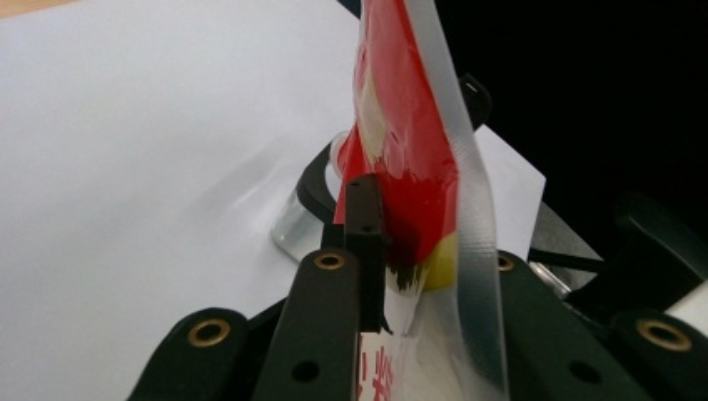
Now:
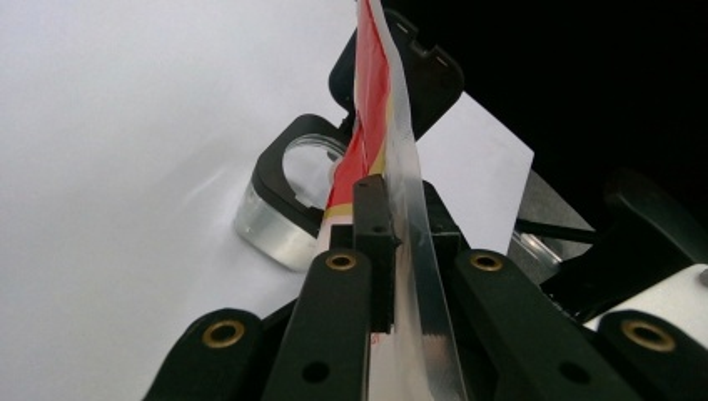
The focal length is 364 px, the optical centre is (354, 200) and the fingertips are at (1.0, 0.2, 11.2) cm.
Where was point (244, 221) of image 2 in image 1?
[280, 230]
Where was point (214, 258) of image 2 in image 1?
[252, 265]
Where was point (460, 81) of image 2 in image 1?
[487, 105]
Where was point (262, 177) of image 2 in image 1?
[307, 186]
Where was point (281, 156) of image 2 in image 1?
[323, 168]
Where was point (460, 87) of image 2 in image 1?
[487, 111]
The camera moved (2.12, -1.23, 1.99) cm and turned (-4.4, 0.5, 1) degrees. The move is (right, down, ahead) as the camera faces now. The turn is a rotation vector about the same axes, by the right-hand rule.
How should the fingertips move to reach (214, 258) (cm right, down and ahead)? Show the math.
In image 1: (252, 265)
Lens distortion: small
With the camera's turn undone = (252, 265) rotated by (4.4, -0.5, -1) degrees = (251, 238)
Disparity in x = 251 - 214 = 37 px
Pixels from centre = 251 - 354 = -103 px
Depth = (focal length * move right - pixels from centre * move ahead) / disparity = (364 * 2.12 - (-103) * 1.99) / 37 = (771.68 - (-204.97)) / 37 = 976.65 / 37 = 26.4 cm
Right of the camera = (x - centre x) * depth / focal length = (214 - 354) * 26.4 / 364 = -10.2 cm
Down from the camera = (y - centre y) * depth / focal length = (258 - 200) * 26.4 / 364 = 4.2 cm
Offset = (right, down, depth) - fingertips = (-10.2, 4.2, 26.4) - (1.0, 0.2, 11.2) = (-11.2, 4.0, 15.2) cm
Is that point where the fingertips would close? no
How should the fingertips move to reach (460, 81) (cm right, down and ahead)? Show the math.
In image 1: (487, 105)
Lens distortion: small
With the camera's turn undone = (487, 105) rotated by (4.4, -0.5, -1) degrees = (485, 72)
Disparity in x = 485 - 460 = 25 px
Pixels from centre = 485 - 354 = 131 px
Depth = (focal length * move right - pixels from centre * move ahead) / disparity = (364 * 2.12 - 131 * 1.99) / 25 = (771.68 - 260.69) / 25 = 510.99 / 25 = 20.4 cm
Right of the camera = (x - centre x) * depth / focal length = (460 - 354) * 20.4 / 364 = 5.9 cm
Down from the camera = (y - centre y) * depth / focal length = (81 - 200) * 20.4 / 364 = -6.7 cm
Offset = (right, down, depth) - fingertips = (5.9, -6.7, 20.4) - (1.0, 0.2, 11.2) = (4.9, -6.9, 9.2) cm
Is that point where the fingertips would close? no
